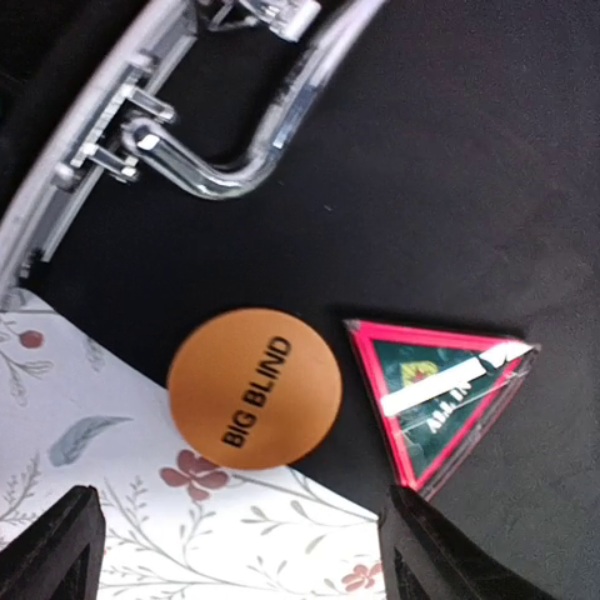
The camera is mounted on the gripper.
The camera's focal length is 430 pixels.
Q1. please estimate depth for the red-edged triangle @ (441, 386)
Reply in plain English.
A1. Maybe 11.7 centimeters.

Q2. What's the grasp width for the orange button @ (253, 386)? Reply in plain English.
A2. 4.8 centimeters, roughly.

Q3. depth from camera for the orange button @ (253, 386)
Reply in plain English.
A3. It's roughly 11.5 centimeters from the lens.

